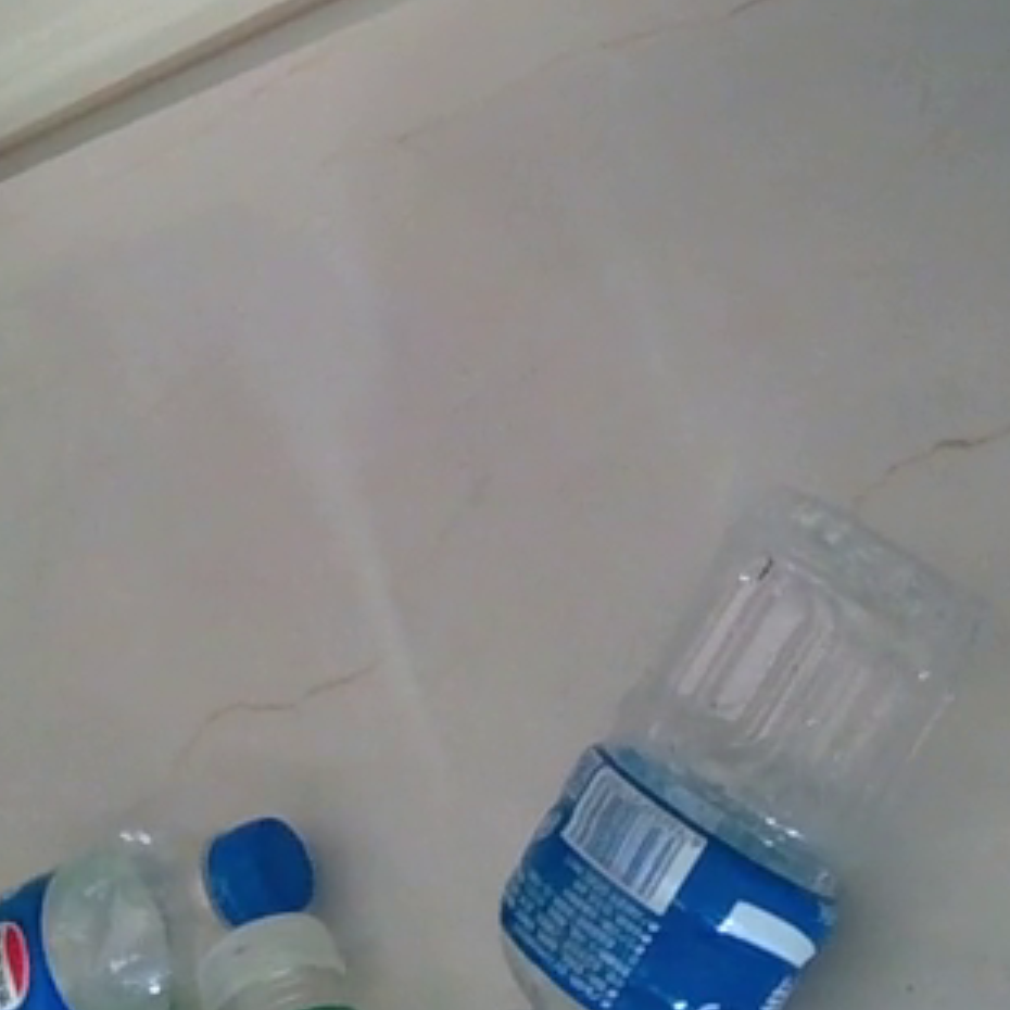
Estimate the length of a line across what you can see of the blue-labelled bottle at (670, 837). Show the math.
Real size ≈ 6.2 cm
Endpoints: (570, 774), (826, 936)
Size in the image = √((826 − 570)² + (936 − 774)²) = 303 px
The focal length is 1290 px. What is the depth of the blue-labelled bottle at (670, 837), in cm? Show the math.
Depth = focal length × real size / size in the image = 1290 × 6.2 / 303 = 26.4 cm
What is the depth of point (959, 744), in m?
0.293
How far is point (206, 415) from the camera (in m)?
0.507
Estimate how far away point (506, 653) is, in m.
0.379
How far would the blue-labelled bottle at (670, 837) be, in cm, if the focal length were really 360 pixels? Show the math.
Depth = focal length × real size / size in the image = 360 × 6.2 / 303 = 7.4 cm
